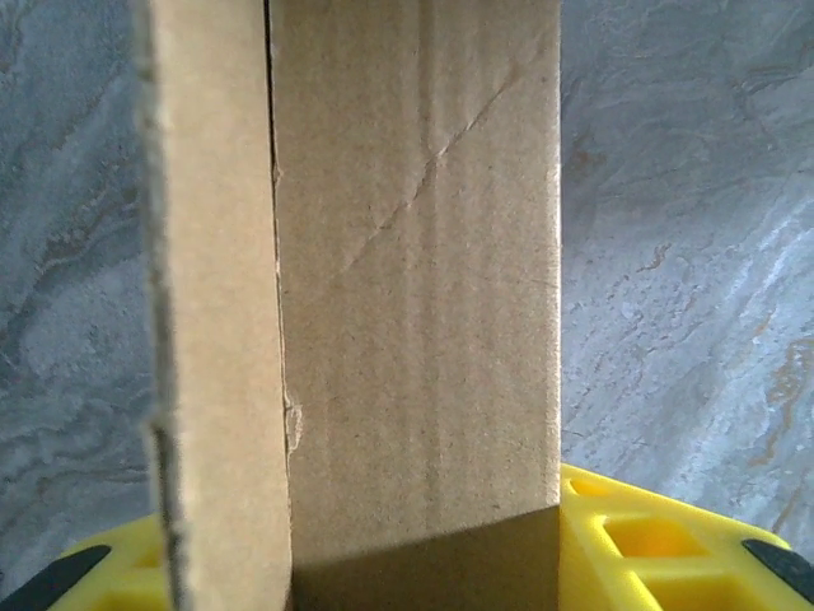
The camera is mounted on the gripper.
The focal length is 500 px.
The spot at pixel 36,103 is zero centimetres above the floor.
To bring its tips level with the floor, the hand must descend twelve centimetres.
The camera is twenty-one centimetres above the floor.
